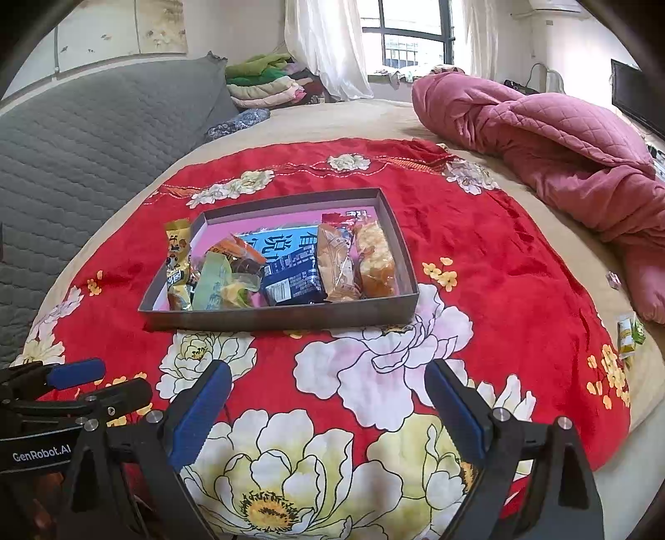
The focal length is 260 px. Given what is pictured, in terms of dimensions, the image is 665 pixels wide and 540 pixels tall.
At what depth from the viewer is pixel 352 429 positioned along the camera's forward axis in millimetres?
164

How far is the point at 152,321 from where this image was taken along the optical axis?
242mm

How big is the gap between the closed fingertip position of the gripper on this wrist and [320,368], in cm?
8.4

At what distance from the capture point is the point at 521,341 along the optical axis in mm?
187

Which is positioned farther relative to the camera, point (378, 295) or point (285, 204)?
point (285, 204)

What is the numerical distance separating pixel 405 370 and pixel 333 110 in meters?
1.44

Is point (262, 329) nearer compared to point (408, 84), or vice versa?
point (262, 329)

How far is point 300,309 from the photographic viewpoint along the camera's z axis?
21.8cm

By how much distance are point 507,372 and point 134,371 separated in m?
0.36

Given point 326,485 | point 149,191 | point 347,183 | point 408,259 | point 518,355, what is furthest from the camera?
point 149,191

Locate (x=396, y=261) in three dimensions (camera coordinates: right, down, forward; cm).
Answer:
(7.5, -3.3, 28.2)

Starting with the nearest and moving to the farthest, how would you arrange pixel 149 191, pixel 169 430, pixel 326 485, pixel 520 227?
pixel 169 430
pixel 326 485
pixel 520 227
pixel 149 191

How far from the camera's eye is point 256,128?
1014 millimetres

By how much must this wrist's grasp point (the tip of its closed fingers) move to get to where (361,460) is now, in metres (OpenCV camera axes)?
(0.020, 0.079, 0.016)

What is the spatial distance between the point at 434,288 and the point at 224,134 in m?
1.28

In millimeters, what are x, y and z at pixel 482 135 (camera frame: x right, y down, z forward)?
(447, -455, 543)

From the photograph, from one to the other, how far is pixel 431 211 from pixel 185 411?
385mm

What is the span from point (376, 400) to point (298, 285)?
118mm

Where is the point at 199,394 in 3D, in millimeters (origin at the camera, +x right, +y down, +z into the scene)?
(-49, 39, 82)

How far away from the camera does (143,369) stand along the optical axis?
0.686 ft

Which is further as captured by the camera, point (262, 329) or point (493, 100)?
point (493, 100)

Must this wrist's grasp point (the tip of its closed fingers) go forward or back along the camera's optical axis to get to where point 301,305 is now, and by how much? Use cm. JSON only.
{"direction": "forward", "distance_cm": 8.7}

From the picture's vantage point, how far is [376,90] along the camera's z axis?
2.09 m

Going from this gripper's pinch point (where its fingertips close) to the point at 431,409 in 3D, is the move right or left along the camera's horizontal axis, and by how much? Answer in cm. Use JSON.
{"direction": "right", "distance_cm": 7.5}

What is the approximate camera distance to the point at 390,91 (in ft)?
6.88

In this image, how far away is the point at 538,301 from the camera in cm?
21.7

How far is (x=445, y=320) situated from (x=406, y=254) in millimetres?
78
